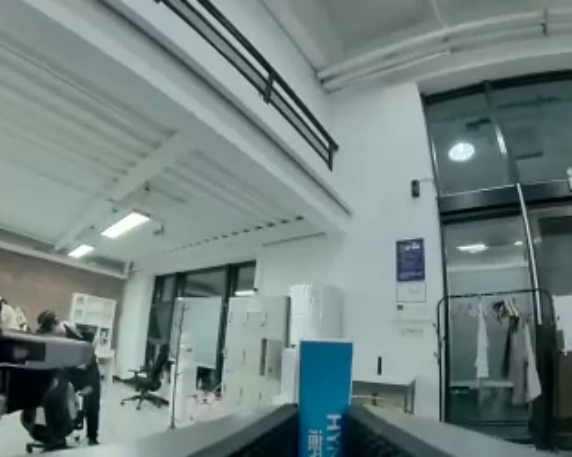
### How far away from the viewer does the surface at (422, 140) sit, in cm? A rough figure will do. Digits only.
303

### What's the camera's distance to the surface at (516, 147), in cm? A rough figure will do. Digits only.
258

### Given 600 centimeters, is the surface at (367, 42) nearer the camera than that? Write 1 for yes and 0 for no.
1

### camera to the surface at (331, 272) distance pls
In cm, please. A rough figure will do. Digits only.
307

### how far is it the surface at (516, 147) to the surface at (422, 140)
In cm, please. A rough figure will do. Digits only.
116

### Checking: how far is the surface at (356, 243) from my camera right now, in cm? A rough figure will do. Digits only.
301

